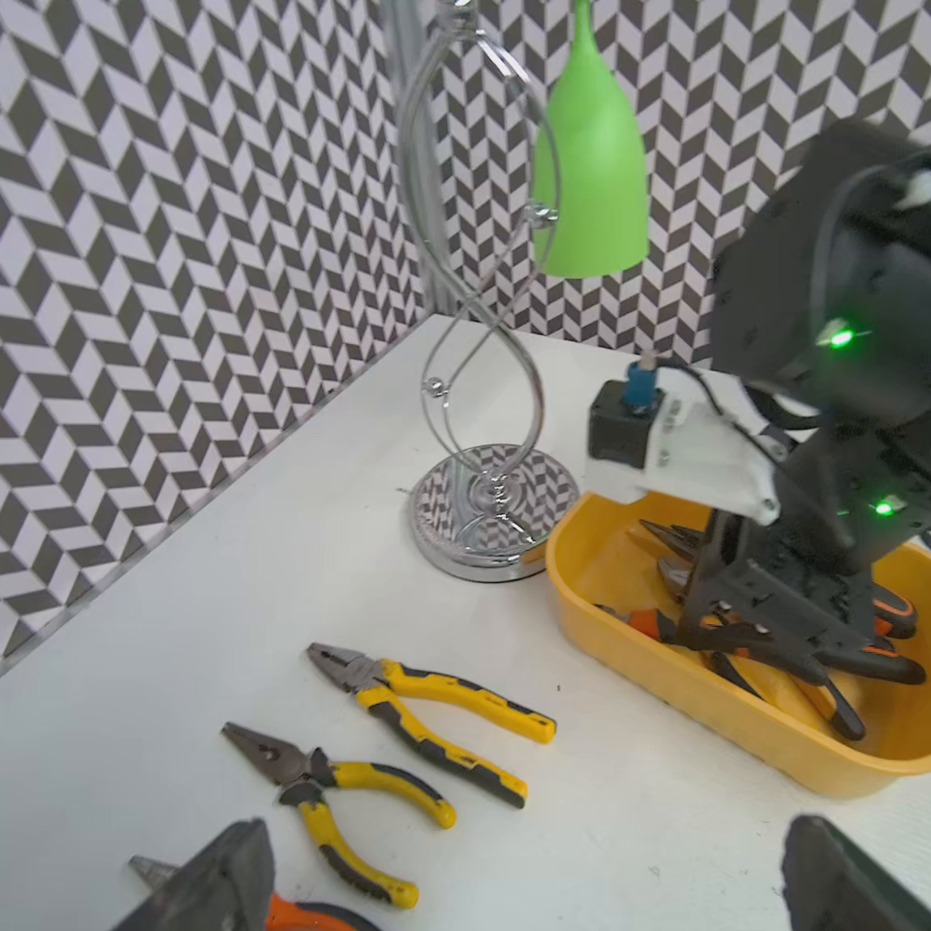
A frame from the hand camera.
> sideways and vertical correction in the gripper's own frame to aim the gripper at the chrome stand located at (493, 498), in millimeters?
3 to the left / 101 down
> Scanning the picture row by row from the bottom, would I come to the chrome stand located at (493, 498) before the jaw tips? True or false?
False.
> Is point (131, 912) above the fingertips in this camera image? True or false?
False.
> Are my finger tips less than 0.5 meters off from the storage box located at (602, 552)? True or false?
True.
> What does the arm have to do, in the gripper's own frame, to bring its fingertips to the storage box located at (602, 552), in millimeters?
82 to the right / 126 down / 309 forward
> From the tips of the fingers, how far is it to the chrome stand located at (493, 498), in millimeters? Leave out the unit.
363
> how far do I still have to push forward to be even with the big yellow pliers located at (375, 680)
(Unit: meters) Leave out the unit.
0.210
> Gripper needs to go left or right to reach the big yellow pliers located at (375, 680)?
left
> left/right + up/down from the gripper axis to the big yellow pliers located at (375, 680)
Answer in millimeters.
80 to the left / 160 down
